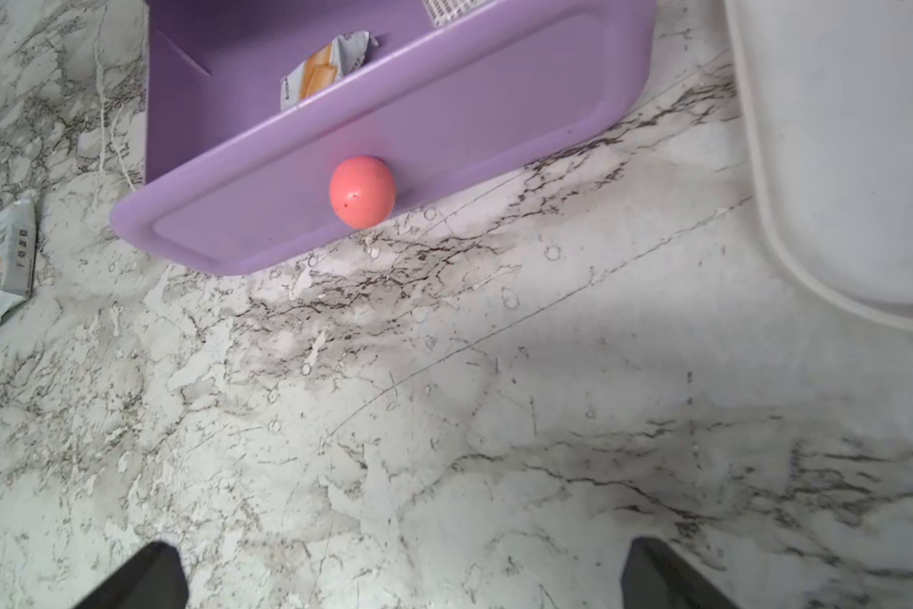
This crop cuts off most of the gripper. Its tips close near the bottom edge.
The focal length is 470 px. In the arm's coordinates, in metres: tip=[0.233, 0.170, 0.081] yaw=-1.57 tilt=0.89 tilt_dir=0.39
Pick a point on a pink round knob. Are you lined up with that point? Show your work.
Pink round knob: pixel (361, 180)
Going straight down, the gripper lands at: (497, 538)
Gap right in the image ≈ -0.027 m
Gap up in the image ≈ 0.107 m
Image right, in the arm's axes = (cos(yaw), sin(yaw)) = (cos(-1.57), sin(-1.57)) = (0.001, -1.000)
Image up, in the arm's axes = (-sin(yaw), cos(yaw)) = (1.000, 0.001)
Move = gap right * image right + gap up * image up = -0.027 * (0.001, -1.000) + 0.107 * (1.000, 0.001) = (0.107, 0.027) m
Target = tip + move = (0.233, 0.170) + (0.107, 0.027) = (0.340, 0.197) m
Distance to move = sqrt(0.107^2 + 0.027^2) = 0.110 m
Lined up (within 0.02 m)? 0.110 >= 0.02, so no
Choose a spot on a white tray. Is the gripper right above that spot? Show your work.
White tray: pixel (909, 14)
Going straight down, the gripper lands at: (497, 538)
Gap right in the image ≈ 0.138 m
Gap up in the image ≈ 0.140 m
Image right, in the arm's axes = (cos(yaw), sin(yaw)) = (cos(-1.57), sin(-1.57)) = (0.001, -1.000)
Image up, in the arm's axes = (-sin(yaw), cos(yaw)) = (1.000, 0.001)
Move = gap right * image right + gap up * image up = 0.138 * (0.001, -1.000) + 0.140 * (1.000, 0.001) = (0.140, -0.138) m
Target = tip + move = (0.233, 0.170) + (0.140, -0.138) = (0.373, 0.032) m
Distance to move = sqrt(0.140^2 + (-0.138)^2) = 0.197 m
Lined up (within 0.02 m)? 0.197 >= 0.02, so no
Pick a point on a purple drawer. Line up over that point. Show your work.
Purple drawer: pixel (468, 99)
Going straight down, the gripper lands at: (497, 538)
Gap right in the image ≈ 0.013 m (measured in the arm's xy plane; from this camera angle, the point appears left of the landing spot)
Gap up in the image ≈ 0.121 m
Image right, in the arm's axes = (cos(yaw), sin(yaw)) = (cos(-1.57), sin(-1.57)) = (0.001, -1.000)
Image up, in the arm's axes = (-sin(yaw), cos(yaw)) = (1.000, 0.001)
Move = gap right * image right + gap up * image up = 0.013 * (0.001, -1.000) + 0.121 * (1.000, 0.001) = (0.121, -0.013) m
Target = tip + move = (0.233, 0.170) + (0.121, -0.013) = (0.354, 0.157) m
Distance to move = sqrt(0.121^2 + (-0.013)^2) = 0.122 m
Lined up before the move (within 0.02 m)? 0.122 >= 0.02, so no
